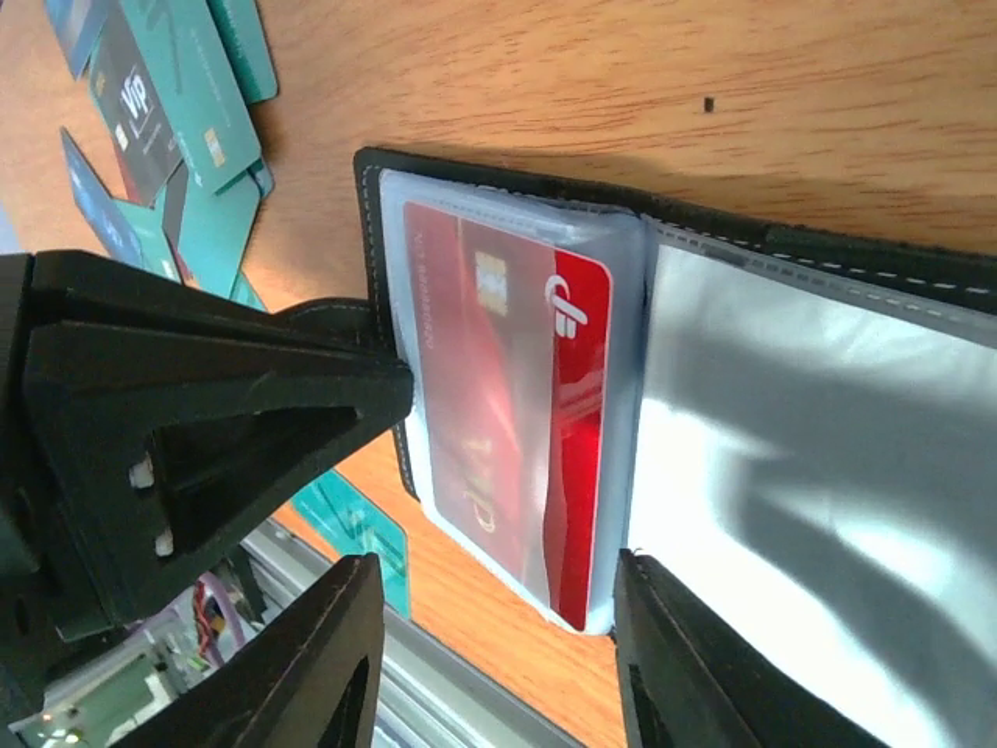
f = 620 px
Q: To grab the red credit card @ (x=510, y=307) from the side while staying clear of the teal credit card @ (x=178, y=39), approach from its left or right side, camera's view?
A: right
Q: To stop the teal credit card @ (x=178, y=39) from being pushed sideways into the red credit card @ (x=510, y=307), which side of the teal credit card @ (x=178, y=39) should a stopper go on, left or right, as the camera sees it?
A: right
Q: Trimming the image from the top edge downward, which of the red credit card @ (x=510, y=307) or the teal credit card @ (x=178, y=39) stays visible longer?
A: the red credit card
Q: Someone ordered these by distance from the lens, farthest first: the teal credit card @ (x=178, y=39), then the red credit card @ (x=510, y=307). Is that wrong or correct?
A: correct
